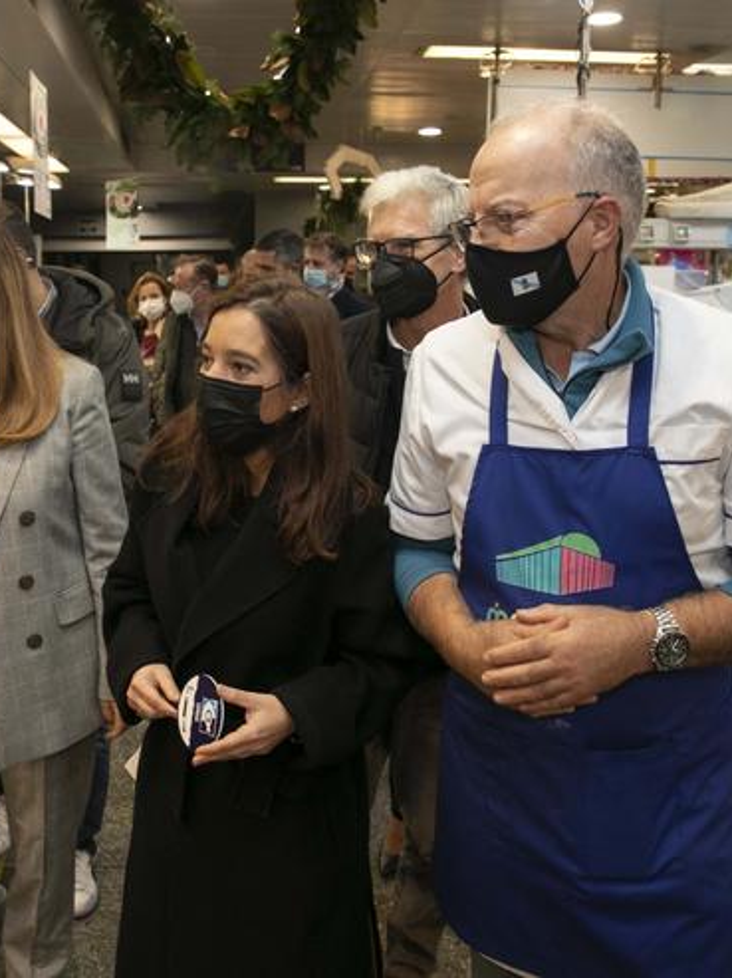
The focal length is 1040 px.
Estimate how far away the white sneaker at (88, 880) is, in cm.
288.4
